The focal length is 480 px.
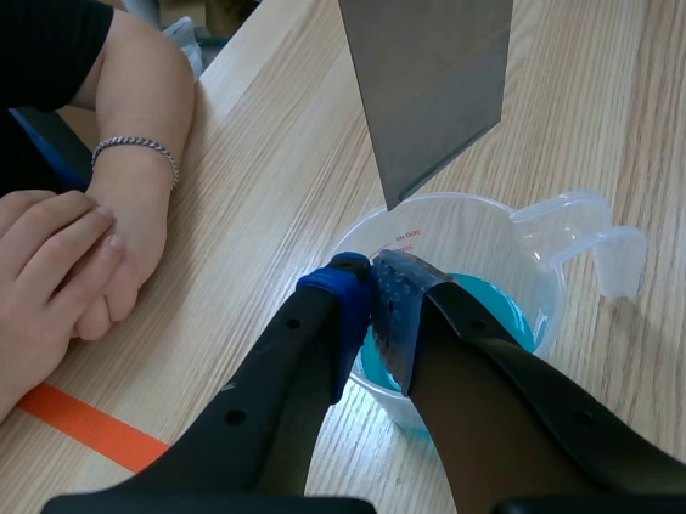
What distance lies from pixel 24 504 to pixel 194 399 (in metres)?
0.11

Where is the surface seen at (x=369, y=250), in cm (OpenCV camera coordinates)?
(1.2, -0.3, 21.7)

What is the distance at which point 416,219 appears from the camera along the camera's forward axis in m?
0.22

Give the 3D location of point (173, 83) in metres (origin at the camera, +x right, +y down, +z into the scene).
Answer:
(-0.155, -0.159, 0.430)

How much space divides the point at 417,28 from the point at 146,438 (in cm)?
26.4

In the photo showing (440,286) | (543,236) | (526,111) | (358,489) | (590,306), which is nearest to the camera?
(440,286)

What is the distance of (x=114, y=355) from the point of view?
31.3cm

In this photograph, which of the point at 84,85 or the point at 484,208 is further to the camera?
the point at 84,85

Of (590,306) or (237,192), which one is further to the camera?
(237,192)

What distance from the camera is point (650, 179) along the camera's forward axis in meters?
0.28

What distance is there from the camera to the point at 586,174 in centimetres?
29.9

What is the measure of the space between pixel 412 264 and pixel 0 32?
1.549 ft

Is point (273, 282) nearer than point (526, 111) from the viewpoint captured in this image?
Yes

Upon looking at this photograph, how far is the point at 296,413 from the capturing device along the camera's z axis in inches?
3.05

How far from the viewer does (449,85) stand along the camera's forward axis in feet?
0.38

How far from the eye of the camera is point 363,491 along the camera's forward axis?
0.743 feet

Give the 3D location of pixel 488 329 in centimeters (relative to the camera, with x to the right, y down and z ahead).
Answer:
(2.6, 1.3, 8.8)

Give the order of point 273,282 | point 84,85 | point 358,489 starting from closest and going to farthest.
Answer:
point 358,489, point 273,282, point 84,85

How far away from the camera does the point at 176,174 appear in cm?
37.4

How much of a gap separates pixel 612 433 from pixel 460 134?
0.291 ft

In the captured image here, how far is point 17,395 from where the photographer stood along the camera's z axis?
0.943ft

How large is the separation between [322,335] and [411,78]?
61 millimetres

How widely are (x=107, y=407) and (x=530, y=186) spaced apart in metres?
0.30
